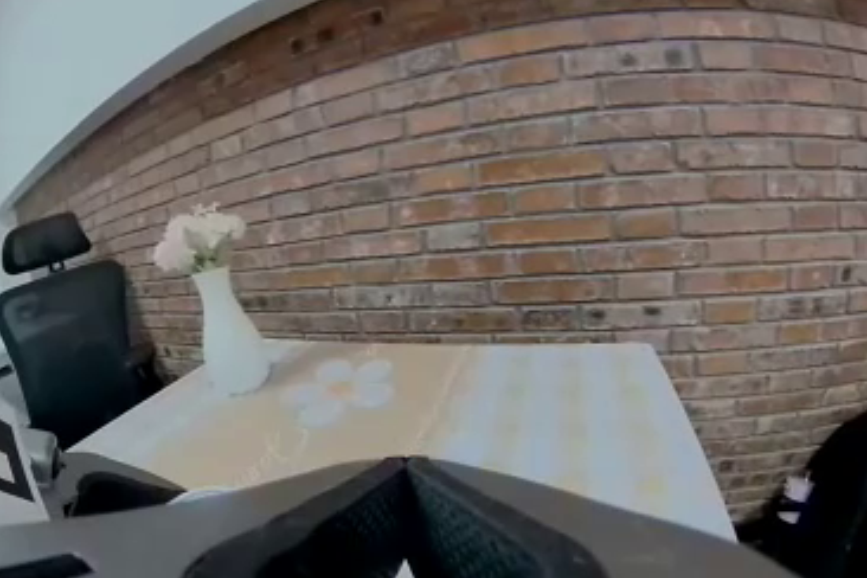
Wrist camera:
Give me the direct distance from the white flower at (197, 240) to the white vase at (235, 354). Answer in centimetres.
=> 18.4
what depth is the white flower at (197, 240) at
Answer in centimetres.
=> 46.5
